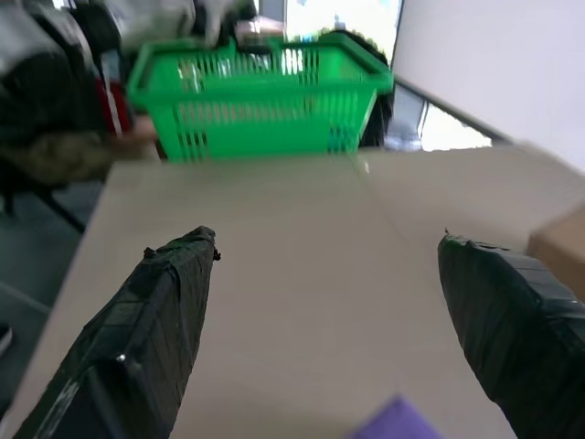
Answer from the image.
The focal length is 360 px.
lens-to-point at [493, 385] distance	7 centimetres
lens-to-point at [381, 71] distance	56 centimetres
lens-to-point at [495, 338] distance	7 centimetres
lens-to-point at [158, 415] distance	6 centimetres
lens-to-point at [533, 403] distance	6 centimetres
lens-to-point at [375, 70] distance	58 centimetres
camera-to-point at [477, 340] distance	8 centimetres
